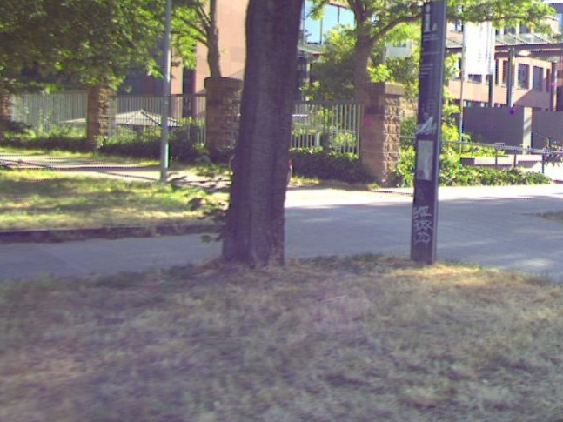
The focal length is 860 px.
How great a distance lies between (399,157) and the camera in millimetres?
21903

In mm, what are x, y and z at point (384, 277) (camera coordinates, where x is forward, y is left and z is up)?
(7755, -933, -580)

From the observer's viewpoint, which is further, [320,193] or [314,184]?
[314,184]

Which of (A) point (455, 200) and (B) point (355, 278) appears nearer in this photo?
(B) point (355, 278)

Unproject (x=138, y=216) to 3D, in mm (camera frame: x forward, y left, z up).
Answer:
(11570, 1776, -42)

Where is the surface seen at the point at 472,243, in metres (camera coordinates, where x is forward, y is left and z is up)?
(10.67, -2.40, -0.40)

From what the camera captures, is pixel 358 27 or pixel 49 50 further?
pixel 358 27

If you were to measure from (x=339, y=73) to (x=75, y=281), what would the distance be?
21.3 metres

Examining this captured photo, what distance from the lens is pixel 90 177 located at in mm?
16725

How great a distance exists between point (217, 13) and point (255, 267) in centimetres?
3495

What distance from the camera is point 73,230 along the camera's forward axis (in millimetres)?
10711

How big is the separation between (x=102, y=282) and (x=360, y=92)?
1426cm

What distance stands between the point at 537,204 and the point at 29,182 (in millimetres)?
8582

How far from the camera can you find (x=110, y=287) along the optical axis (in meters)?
7.16

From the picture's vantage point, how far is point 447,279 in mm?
7696

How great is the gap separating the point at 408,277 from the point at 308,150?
1313 cm

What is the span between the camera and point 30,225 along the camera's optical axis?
34.8ft

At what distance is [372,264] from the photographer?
8679 mm

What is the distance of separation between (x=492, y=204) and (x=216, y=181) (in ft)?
24.5

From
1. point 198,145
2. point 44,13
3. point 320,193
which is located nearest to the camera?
point 198,145

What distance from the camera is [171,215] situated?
11655 mm

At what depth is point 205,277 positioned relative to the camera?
7.81 meters

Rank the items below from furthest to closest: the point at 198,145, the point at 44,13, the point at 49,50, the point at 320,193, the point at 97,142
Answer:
the point at 97,142
the point at 44,13
the point at 49,50
the point at 320,193
the point at 198,145
